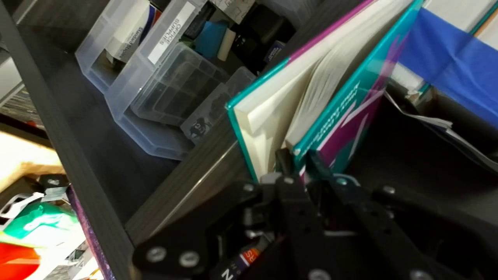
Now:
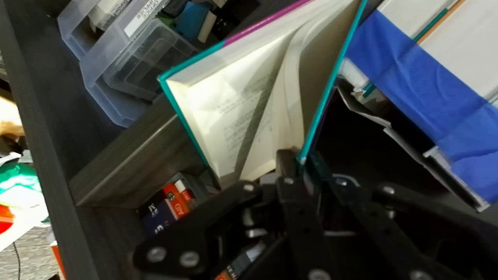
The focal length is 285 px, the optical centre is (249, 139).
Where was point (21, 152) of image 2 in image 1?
[44, 191]
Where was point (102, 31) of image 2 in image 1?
[120, 61]
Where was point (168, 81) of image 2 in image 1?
[235, 108]
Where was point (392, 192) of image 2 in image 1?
on the gripper
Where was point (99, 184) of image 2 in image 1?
[158, 225]
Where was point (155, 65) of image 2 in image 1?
[180, 89]
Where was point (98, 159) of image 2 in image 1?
[152, 198]
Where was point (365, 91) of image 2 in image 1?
[421, 93]
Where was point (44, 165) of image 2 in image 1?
[93, 210]
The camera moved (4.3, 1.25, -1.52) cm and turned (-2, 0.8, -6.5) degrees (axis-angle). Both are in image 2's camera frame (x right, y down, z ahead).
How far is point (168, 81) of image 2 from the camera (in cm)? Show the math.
Match in image 1: (235, 108)
Lens distortion: small
Without the rotation = (235, 108) rotated by (2, -0.8, 6.5) degrees = (235, 96)
Disparity in x = 235 - 168 = 67 px
Pixels from centre = 235 - 249 = -14 px
Depth = (focal length * move right - pixels from centre * move ahead) / disparity = (285 * 4.3 - (-14) * (-1.52)) / 67 = (1225.5 - 21.28) / 67 = 1204.22 / 67 = 18.0 cm
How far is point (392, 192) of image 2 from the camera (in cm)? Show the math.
Match in image 1: it moves with the camera, so can't triangulate
Depth by eye ~ 11.8 cm
